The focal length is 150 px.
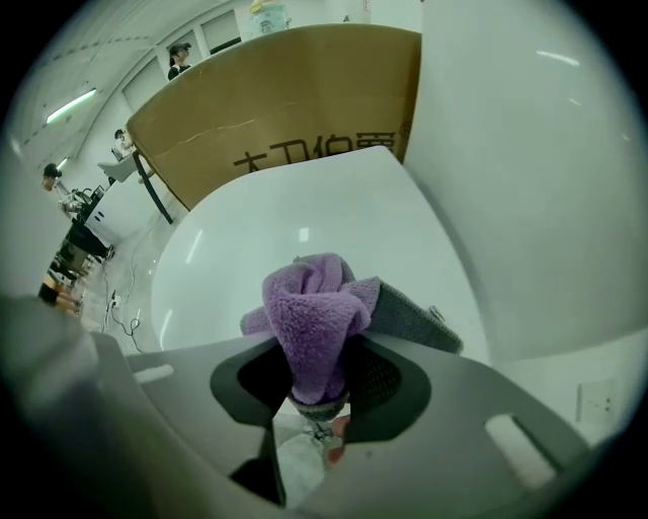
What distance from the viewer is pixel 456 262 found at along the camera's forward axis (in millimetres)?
118

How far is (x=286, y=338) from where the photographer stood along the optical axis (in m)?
0.075

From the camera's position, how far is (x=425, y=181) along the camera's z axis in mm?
200

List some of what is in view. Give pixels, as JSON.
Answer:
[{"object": "box", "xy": [293, 97]}, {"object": "purple cloth", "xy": [309, 309]}]

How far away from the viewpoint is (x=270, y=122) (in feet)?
0.711

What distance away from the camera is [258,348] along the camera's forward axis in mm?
66

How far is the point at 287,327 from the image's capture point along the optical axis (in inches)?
2.95

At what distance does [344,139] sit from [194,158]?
32.7cm

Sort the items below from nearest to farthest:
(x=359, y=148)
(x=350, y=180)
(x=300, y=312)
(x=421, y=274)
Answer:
(x=300, y=312) < (x=421, y=274) < (x=350, y=180) < (x=359, y=148)

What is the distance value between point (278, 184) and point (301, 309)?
245 mm

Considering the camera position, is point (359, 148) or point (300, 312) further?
point (359, 148)

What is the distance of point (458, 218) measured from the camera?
0.485 ft

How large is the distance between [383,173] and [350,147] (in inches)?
4.71

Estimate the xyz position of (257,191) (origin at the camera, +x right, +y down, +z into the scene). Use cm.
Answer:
(-12.3, -11.3, 25.8)

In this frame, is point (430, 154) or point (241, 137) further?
point (241, 137)

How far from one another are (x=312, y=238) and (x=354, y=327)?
0.132m

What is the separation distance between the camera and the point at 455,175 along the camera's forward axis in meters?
0.140

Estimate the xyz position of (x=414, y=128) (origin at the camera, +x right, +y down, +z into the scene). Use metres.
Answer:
(0.151, -0.209, 0.191)
